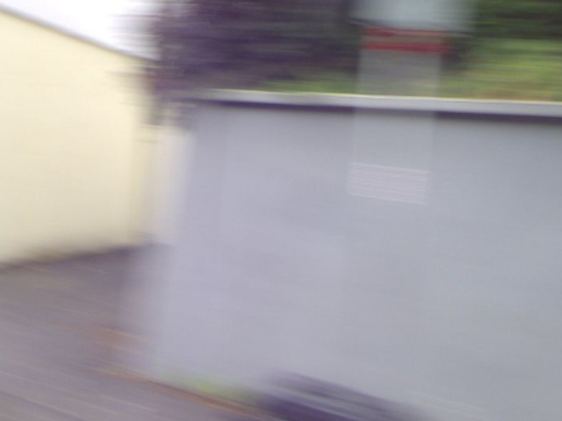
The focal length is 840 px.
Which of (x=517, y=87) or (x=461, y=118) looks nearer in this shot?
(x=461, y=118)

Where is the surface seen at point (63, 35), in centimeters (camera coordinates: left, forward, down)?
(260, 968, -201)

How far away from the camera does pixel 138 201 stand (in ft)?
39.1

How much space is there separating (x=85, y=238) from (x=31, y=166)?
159 cm

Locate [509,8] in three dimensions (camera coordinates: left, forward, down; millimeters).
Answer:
(-1291, 5128, -1129)

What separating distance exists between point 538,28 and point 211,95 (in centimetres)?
193

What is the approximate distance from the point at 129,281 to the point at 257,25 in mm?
4211

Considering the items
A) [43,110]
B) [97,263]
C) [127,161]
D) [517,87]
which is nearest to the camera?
[517,87]

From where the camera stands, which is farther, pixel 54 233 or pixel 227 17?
pixel 54 233

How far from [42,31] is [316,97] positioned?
548 cm

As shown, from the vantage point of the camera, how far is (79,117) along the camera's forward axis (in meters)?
10.2

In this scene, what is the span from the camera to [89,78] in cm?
1036

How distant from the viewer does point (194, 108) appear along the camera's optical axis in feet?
17.1

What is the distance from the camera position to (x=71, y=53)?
9893mm

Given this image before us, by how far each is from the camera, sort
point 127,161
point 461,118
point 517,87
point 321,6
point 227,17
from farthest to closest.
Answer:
point 127,161 > point 321,6 > point 227,17 > point 517,87 > point 461,118

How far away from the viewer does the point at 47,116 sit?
9.51 meters

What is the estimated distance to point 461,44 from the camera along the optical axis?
17.4 feet

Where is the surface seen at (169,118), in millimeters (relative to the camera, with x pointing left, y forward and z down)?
(747, 5510, -585)

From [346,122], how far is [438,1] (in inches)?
34.9

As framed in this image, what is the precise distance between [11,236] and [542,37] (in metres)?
6.00

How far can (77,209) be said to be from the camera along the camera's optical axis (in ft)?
33.9

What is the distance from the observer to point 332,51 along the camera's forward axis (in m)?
5.80

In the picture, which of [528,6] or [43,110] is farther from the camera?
[43,110]
